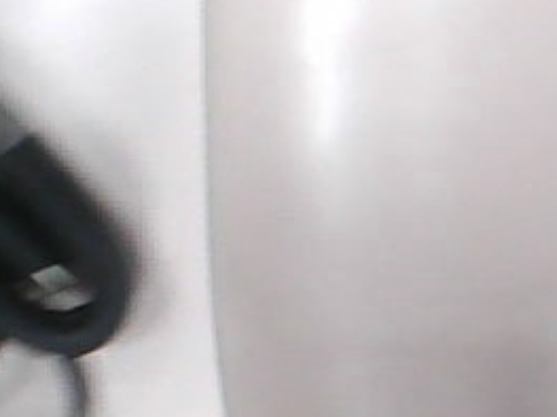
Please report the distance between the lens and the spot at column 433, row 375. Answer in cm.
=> 8.1 cm
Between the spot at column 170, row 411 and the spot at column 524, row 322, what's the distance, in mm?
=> 180 mm
